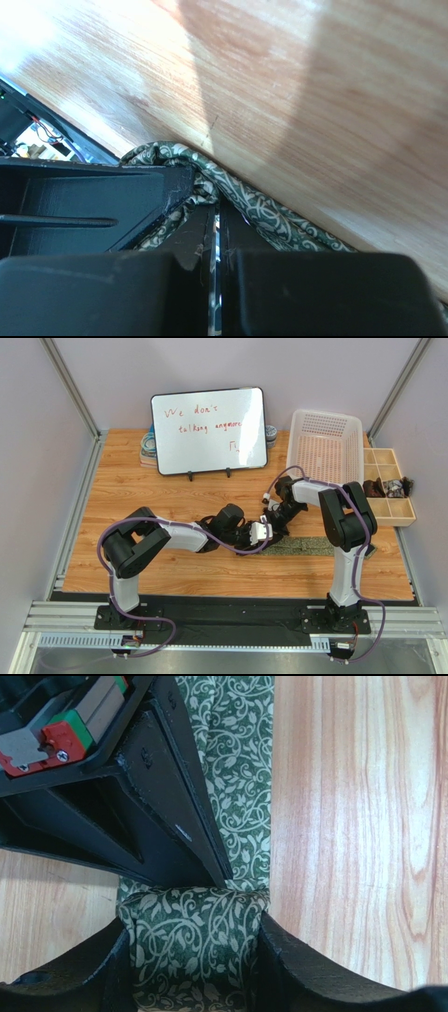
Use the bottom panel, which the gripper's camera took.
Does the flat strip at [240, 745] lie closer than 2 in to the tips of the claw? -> No
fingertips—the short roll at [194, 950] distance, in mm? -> About 38 mm
